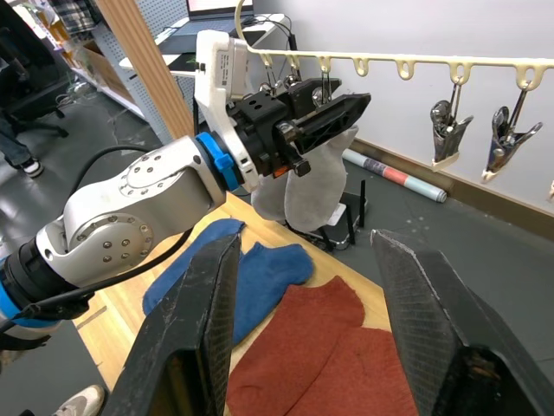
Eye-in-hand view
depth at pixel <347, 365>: 349 millimetres
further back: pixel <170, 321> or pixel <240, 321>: Pixel <240, 321>
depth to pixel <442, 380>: 63 millimetres
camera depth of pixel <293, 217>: 383 millimetres
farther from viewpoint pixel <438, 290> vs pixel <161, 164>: Pixel <161, 164>
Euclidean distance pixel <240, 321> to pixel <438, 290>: 362 millimetres
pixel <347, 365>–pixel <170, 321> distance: 330 millimetres
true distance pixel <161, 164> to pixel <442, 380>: 219 millimetres
